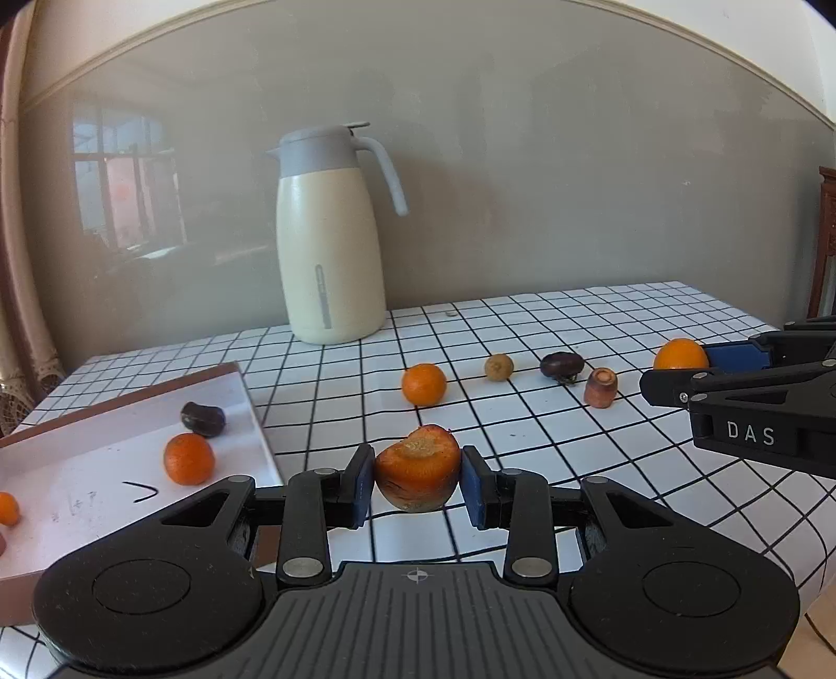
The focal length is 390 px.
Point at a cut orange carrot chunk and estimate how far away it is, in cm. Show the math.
Position in the image: (417, 467)
Opposite edges: (384, 496), (460, 448)
Size in the image = sqrt((460 - 384)**2 + (496 - 448)**2) = 90 px
Real size ~ 3.4 cm
Depth = focal length * real size / size in the image = 390 * 3.4 / 90 = 14.7 cm
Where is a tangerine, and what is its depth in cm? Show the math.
Position in the image: (424, 384)
Opposite edges: (401, 385), (447, 385)
Size in the image = 447 - 401 = 46 px
Real size ~ 4.1 cm
Depth = focal length * real size / size in the image = 390 * 4.1 / 46 = 34.8 cm
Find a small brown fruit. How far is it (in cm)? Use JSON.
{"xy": [498, 366], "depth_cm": 37.1}
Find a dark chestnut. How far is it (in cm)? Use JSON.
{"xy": [562, 364], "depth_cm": 35.8}
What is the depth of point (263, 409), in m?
0.369
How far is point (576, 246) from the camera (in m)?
0.627
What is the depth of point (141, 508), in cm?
23.3
